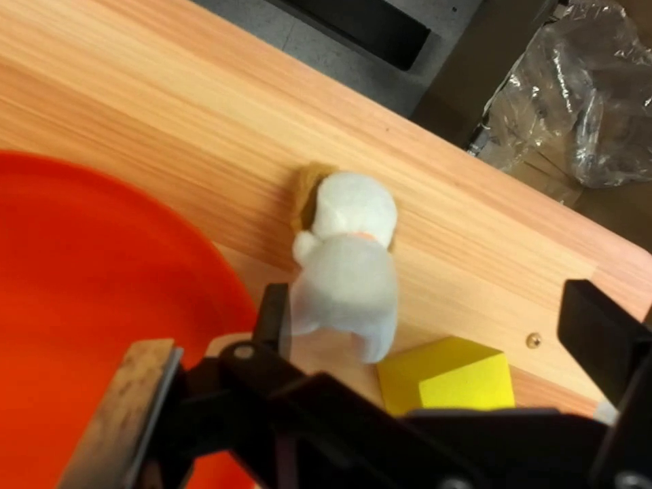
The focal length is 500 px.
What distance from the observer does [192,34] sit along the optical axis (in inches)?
7.15

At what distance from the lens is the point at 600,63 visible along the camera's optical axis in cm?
75.6

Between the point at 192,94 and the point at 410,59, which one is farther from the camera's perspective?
the point at 410,59

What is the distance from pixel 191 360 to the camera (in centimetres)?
20.1

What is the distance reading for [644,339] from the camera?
0.12 metres

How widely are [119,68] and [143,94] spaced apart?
1.1 cm

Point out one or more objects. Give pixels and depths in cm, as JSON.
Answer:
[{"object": "doll", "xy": [350, 272], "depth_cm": 16.2}, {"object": "round red-orange plate", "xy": [45, 259], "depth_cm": 18.4}, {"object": "yellow block", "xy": [451, 381], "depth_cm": 19.7}]

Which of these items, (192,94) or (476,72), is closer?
(192,94)

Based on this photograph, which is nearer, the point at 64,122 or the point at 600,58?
the point at 64,122

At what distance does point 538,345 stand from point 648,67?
658 millimetres

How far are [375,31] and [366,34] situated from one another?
1.5 cm

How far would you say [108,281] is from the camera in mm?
189

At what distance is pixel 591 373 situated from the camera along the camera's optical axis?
14.1 centimetres

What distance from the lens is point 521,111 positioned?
807 mm

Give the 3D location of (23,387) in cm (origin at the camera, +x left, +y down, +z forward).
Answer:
(11.3, 5.4, 19.1)

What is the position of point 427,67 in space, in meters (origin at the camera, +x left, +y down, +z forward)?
(-0.163, -0.284, 0.795)

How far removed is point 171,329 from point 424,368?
0.10 metres

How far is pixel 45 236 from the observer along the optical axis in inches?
7.18
